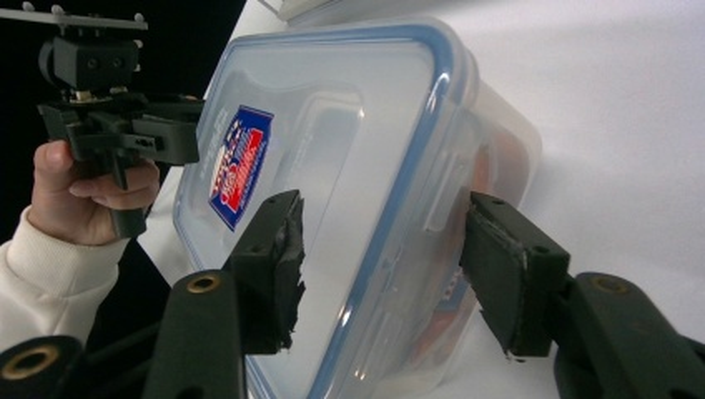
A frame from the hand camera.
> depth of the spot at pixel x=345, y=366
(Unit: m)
0.09
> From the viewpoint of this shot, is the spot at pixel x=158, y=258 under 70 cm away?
Yes.
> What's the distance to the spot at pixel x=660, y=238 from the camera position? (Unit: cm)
11
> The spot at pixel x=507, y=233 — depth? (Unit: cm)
8
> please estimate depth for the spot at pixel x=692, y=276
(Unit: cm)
10
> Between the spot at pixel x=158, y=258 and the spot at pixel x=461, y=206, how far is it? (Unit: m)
0.43
